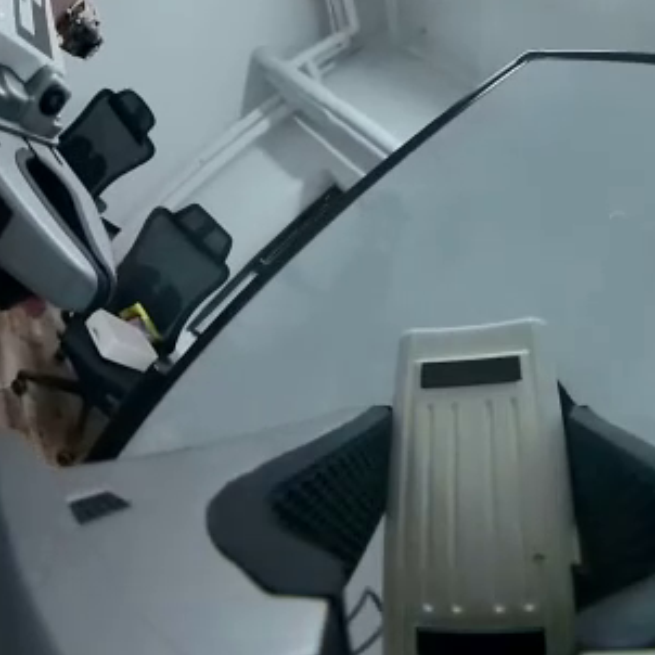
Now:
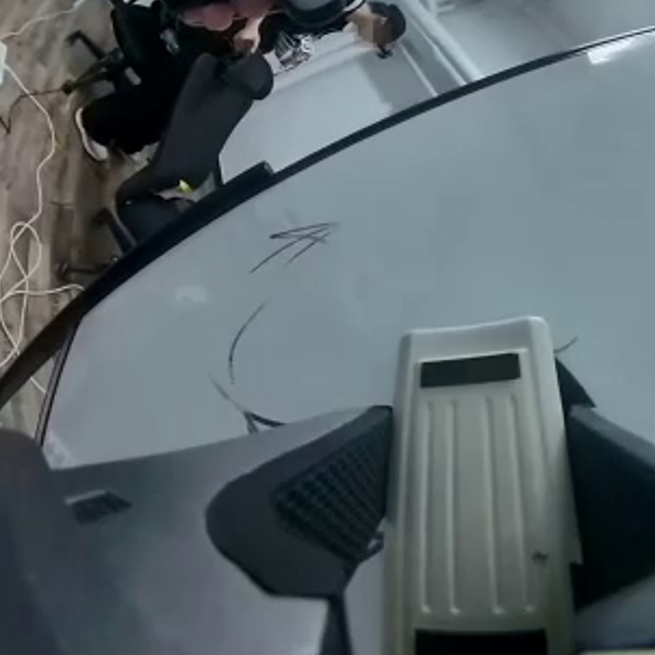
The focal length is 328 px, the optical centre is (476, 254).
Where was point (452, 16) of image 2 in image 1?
[335, 74]
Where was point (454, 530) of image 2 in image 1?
on the gripper
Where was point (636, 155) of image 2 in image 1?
[495, 308]
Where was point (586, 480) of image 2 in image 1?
on the gripper
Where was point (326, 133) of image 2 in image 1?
[246, 227]
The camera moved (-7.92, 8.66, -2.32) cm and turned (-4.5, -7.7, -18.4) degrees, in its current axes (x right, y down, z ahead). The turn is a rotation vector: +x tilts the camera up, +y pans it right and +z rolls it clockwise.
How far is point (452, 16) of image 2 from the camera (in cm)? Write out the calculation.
Same point in image 1: (335, 74)
Lens distortion: too large to triangulate
Depth by eye ≈ 253.1 cm
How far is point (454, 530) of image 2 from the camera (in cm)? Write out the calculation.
Same point in image 1: it moves with the camera, so can't triangulate
Depth by eye ≈ 7.2 cm
